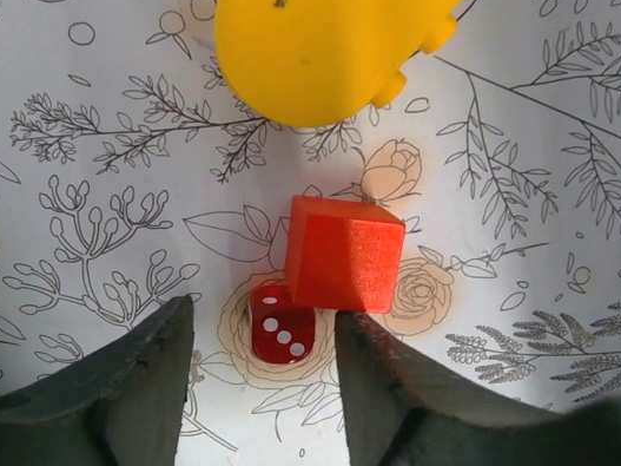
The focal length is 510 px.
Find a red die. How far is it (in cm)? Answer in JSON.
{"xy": [282, 325], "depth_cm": 13.6}
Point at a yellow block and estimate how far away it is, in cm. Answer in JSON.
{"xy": [332, 27], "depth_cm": 10.1}
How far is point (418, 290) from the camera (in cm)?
15.6
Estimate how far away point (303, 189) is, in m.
0.143
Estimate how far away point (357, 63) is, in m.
0.104
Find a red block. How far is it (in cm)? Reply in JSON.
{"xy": [344, 253], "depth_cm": 12.5}
